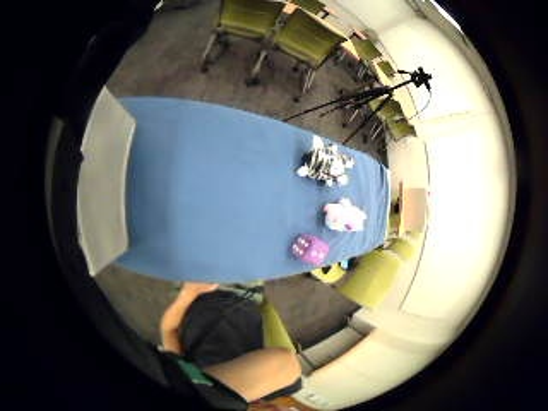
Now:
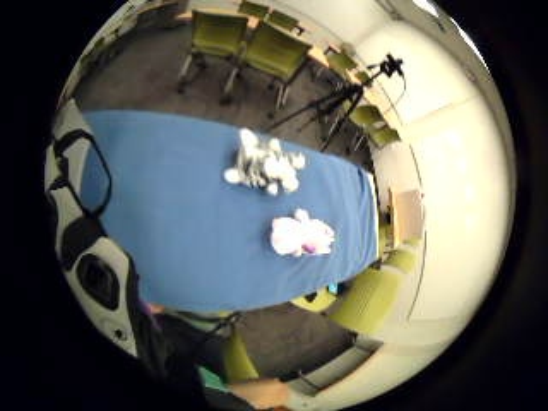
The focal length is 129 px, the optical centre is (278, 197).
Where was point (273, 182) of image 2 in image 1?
[330, 177]
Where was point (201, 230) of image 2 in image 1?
[280, 213]
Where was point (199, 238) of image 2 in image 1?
[279, 220]
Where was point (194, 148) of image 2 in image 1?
[271, 145]
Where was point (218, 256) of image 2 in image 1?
[290, 232]
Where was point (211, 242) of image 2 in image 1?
[286, 222]
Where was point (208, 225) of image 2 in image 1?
[285, 209]
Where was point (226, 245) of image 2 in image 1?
[296, 224]
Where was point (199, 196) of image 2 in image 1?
[279, 186]
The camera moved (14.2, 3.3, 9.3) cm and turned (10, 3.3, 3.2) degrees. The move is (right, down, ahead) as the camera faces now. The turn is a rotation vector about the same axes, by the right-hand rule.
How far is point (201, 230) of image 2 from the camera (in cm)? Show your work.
Same point in image 1: (280, 213)
Lens distortion: too large to triangulate
Estimated depth ≈ 22.7 cm
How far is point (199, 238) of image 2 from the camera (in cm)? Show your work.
Same point in image 1: (279, 220)
Lens distortion: too large to triangulate
Estimated depth ≈ 22.2 cm
